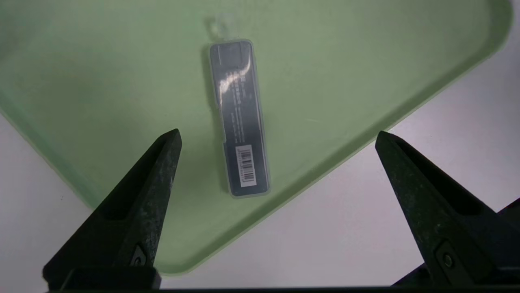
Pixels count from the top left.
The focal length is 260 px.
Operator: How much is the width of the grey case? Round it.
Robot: 3 cm
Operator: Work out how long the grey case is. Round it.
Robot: 12 cm
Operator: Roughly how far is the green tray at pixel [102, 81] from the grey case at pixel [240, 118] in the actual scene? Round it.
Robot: 12 cm
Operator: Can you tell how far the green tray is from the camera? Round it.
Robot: 21 cm
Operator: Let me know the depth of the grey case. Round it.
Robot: 21 cm
